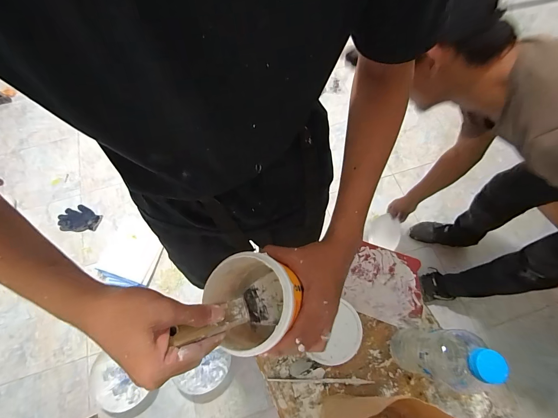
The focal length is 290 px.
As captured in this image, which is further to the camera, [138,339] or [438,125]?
[438,125]

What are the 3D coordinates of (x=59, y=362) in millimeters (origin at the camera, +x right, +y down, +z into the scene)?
(-934, 654, 1218)

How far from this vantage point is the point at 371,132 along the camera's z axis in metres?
0.360

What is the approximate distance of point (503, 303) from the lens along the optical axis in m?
1.359

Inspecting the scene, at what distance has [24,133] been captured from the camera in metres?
1.775

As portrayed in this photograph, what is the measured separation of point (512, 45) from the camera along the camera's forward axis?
1.623ft

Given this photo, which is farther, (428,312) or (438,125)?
(438,125)

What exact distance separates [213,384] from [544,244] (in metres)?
1.253

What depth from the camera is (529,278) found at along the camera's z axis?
89.5 centimetres

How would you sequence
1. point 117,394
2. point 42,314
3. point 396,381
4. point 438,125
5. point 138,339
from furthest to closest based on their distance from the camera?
point 438,125
point 42,314
point 117,394
point 396,381
point 138,339

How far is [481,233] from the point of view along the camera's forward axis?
1.148 meters

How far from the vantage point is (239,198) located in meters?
0.375

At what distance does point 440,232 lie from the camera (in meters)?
1.349

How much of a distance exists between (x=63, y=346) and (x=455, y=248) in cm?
180.5

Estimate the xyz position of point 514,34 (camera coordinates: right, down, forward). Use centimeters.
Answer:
(41.1, -30.5, 50.0)

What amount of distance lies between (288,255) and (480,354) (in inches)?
8.83

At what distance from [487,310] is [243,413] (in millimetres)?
1222

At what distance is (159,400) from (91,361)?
0.339m

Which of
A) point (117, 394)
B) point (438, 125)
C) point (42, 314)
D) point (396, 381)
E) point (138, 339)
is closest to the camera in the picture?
point (138, 339)

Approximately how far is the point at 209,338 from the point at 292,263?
4.89 inches

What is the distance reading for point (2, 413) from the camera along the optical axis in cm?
115.0

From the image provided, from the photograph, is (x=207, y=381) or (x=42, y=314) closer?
(x=207, y=381)

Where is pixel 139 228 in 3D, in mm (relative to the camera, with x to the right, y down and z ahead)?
(-683, 96, 1399)
